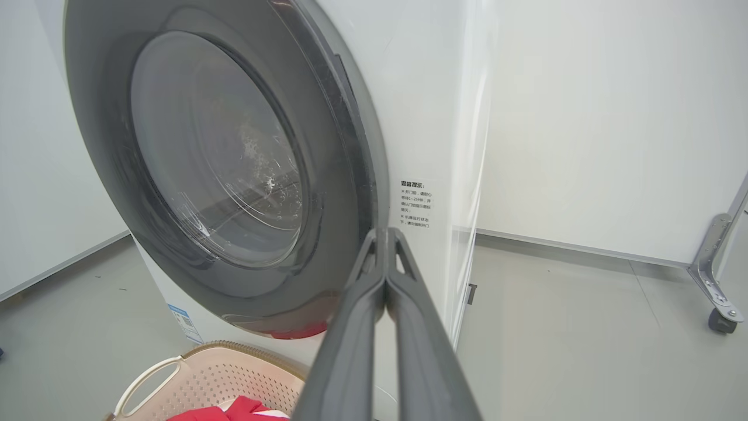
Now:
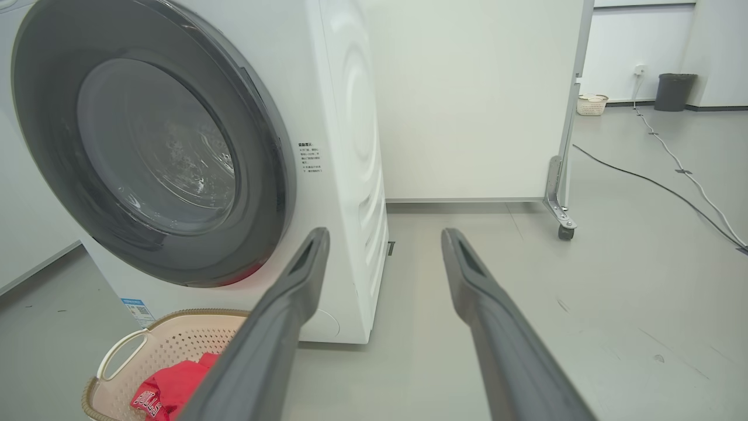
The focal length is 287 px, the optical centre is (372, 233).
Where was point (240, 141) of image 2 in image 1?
[318, 166]
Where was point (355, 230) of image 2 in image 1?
[451, 301]
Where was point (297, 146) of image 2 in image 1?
[398, 185]
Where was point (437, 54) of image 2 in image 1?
[580, 61]
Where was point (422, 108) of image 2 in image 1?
[543, 127]
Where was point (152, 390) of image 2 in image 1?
out of view
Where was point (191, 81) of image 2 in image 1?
[263, 72]
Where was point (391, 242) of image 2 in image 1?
[472, 285]
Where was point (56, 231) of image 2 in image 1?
hidden
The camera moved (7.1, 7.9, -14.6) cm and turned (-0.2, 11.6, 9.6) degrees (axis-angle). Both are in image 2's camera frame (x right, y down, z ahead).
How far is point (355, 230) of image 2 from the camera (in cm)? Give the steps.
In image 1: (451, 301)
Lens distortion: small
Without the rotation = (451, 301) rotated by (0.2, -11.6, -9.6) degrees = (401, 289)
Shift in y = 289 - 230 = 59 px
Pixels from centre = 289 - 233 = 56 px
Depth = (focal length * move down - pixels from centre * move ahead) / shift = (287 * 7.9 - 56 * (-14.6)) / 59 = (2267.3 - (-817.6)) / 59 = 3084.9 / 59 = 52.3 cm
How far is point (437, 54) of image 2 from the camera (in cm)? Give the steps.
In image 1: (580, 61)
Lens distortion: too large to triangulate
Estimated depth: about 83.6 cm
